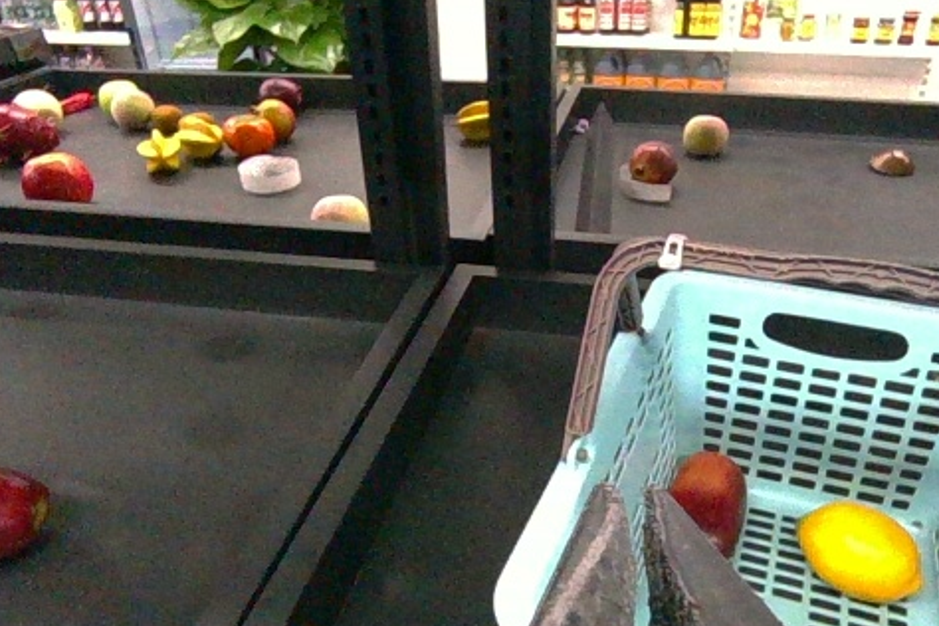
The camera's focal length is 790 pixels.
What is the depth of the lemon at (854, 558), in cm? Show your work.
True size ≈ 6.8 cm
Edge pixels: (830, 583), (894, 519)
Size in the image = √((894 - 830)² + (583 - 519)²) = 91 px
Depth = focal length · true size / size in the image = 790 · 6.8 / 91 = 59.0 cm
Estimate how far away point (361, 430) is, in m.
0.679
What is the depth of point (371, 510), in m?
0.641
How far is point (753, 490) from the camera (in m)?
0.681
